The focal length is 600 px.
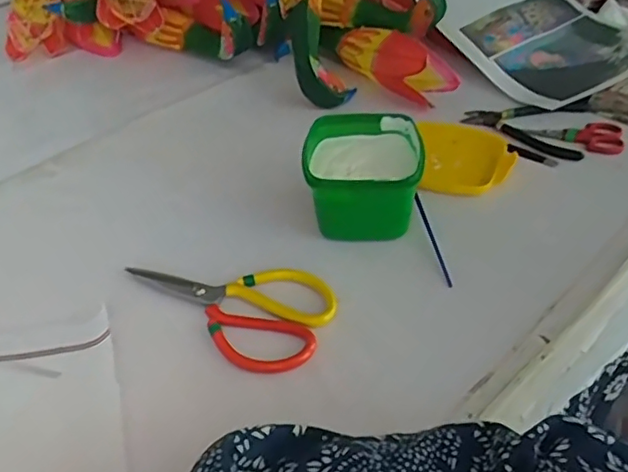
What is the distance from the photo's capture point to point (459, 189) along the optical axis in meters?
0.627

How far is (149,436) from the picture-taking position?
1.422 ft

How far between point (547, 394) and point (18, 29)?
89.1cm

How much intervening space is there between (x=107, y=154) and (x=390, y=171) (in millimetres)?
347

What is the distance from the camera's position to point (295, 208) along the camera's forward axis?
2.011 ft

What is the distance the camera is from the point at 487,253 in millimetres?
534

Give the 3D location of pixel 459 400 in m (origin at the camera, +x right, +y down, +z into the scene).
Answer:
(0.108, 0.122, 0.447)

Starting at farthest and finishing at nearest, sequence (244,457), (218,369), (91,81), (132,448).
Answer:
(91,81) > (218,369) > (132,448) > (244,457)

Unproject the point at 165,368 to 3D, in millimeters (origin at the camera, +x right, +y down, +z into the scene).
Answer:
(-118, 106, 480)

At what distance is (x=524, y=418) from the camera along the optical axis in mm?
463

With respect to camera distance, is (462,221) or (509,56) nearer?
(462,221)

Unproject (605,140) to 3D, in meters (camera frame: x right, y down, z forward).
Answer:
(0.295, -0.097, 0.609)

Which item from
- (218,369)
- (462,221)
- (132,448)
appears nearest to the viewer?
(132,448)

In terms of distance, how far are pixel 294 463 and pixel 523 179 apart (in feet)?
1.289

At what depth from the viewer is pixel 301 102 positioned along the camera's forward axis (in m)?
0.734

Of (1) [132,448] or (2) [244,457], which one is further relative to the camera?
(1) [132,448]

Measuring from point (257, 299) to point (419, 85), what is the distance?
13.22 inches

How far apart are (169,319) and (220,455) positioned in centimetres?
19.4

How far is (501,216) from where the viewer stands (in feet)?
1.897

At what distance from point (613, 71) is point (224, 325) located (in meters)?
0.524

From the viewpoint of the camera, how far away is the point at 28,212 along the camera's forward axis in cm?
69.4

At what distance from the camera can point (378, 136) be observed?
1.959 feet

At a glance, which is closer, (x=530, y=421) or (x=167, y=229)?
(x=530, y=421)
